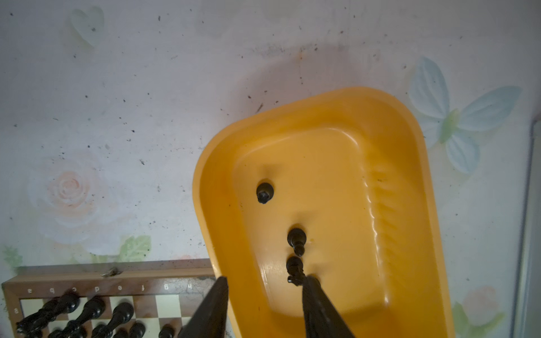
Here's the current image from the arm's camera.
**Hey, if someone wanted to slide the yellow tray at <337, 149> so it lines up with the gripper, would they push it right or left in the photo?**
left

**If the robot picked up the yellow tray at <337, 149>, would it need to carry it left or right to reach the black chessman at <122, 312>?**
left

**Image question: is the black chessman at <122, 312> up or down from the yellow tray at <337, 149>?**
down

